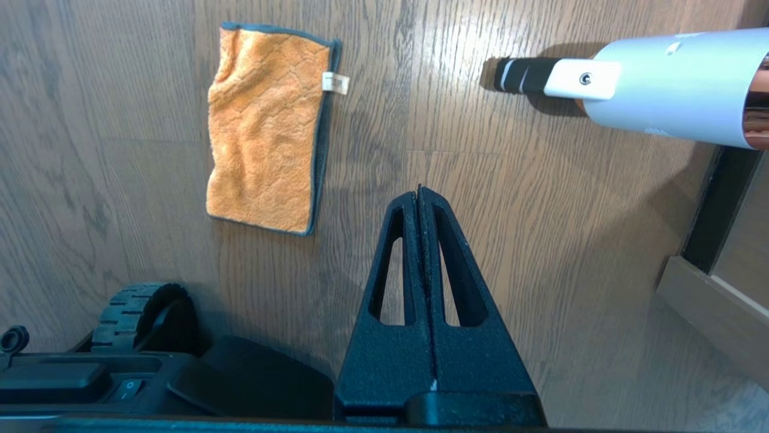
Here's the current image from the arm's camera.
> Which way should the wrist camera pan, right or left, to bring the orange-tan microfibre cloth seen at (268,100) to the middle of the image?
left
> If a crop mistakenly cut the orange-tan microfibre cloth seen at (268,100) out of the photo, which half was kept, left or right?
right
